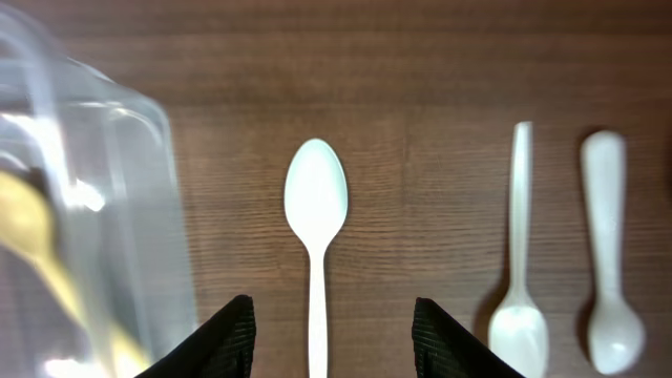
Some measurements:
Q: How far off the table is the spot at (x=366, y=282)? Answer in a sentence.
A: Relative to the table, the height of the spot at (x=366, y=282) is 0 millimetres.
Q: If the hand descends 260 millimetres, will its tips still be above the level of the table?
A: No
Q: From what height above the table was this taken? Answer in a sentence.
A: The camera is 202 millimetres above the table.
